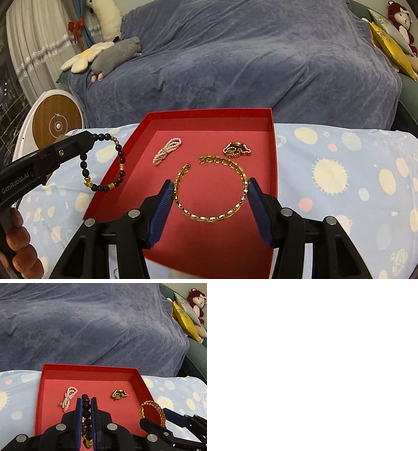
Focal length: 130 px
**Range to point column 176, row 394 in mm? Tell me briefly.**
Close to 395 millimetres.

**closer to camera: point column 10, row 312 or point column 112, row 404? Answer in a sentence.**
Point column 112, row 404 is closest.

**Depth of the red tray seen at column 53, row 374 from the viewer in mm? Tell me briefly.**
286 millimetres.

**Which sits further from the lens, point column 91, row 311 or point column 102, row 437? Answer in a sentence.**
Point column 91, row 311 is more distant.

**What's the depth to point column 176, row 421 in mm? Tell me briefly.**
176 millimetres or so.

**Tell me the distance between the camera and point column 147, row 429. (in mm) Tell me briefly.**
Roughly 155 millimetres from the viewpoint.

